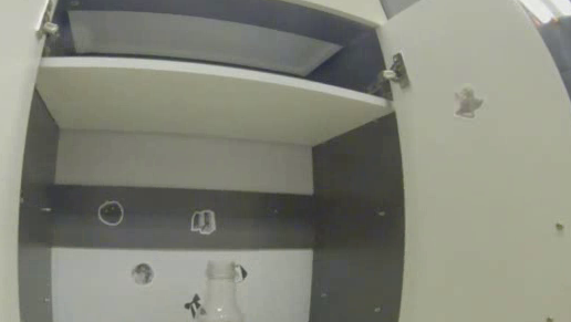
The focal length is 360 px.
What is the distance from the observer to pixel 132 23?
53.2 centimetres

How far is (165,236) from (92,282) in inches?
6.57

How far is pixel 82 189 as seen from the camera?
548mm

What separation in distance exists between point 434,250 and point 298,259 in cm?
34.0

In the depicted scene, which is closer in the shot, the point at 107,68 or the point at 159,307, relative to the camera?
the point at 107,68

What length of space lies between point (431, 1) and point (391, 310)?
1.735ft

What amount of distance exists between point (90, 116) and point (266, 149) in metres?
0.355

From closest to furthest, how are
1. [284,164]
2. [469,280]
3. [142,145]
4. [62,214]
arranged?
[469,280]
[62,214]
[142,145]
[284,164]

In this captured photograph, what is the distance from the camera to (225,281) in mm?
418

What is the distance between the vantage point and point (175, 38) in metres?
0.603

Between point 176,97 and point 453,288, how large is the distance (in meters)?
0.475

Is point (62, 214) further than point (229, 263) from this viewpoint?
Yes

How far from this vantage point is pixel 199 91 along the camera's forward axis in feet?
1.575

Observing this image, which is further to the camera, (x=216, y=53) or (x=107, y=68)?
(x=216, y=53)

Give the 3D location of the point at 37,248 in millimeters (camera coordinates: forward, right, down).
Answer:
(402, -354, 135)

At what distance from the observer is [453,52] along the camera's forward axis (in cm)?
43.1

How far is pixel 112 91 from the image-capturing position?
0.445 metres

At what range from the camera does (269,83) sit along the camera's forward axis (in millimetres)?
470

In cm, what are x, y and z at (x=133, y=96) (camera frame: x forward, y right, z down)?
(47.4, -21.3, -11.3)

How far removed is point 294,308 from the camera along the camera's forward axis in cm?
67.8

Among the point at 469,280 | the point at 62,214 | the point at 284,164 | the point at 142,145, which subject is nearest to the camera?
the point at 469,280

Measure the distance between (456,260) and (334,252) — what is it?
296mm

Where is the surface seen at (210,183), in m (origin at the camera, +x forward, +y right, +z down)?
(0.662, -0.142, 0.047)
